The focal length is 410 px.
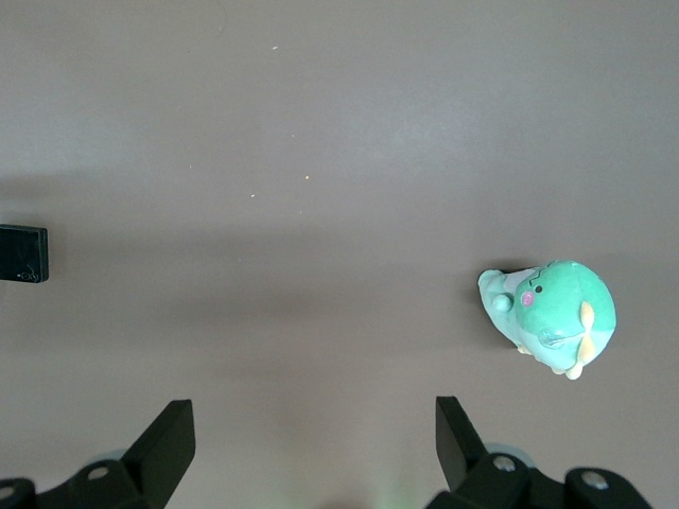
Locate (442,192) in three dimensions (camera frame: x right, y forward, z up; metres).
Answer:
(0.141, 0.575, 0.089)

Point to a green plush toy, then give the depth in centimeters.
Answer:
[552, 316], 43.6 centimeters

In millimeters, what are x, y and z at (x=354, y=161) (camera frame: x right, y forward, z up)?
(18, 573, 132)

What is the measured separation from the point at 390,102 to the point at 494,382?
0.440 meters

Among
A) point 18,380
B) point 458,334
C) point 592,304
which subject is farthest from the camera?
point 18,380

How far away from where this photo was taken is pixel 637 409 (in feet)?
2.045

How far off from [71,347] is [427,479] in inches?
23.90

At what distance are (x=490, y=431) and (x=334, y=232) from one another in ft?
1.299

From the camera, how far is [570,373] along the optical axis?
0.455 meters

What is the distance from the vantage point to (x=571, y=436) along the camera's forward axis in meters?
0.636

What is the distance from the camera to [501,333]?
0.610 meters

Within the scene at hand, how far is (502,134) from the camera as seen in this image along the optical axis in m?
0.557

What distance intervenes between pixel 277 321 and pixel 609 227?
1.630ft

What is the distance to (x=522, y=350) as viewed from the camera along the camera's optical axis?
22.90 inches

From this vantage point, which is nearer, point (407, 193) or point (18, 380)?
point (407, 193)

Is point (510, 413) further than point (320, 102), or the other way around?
point (510, 413)

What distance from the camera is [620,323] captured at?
59.9 centimetres

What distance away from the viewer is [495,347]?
0.614m
